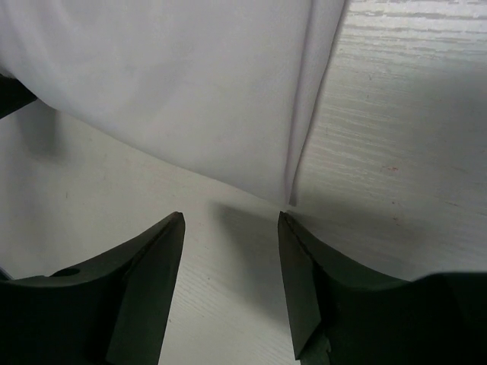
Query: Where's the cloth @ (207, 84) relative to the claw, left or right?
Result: left
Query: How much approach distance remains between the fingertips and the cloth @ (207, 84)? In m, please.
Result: 0.052
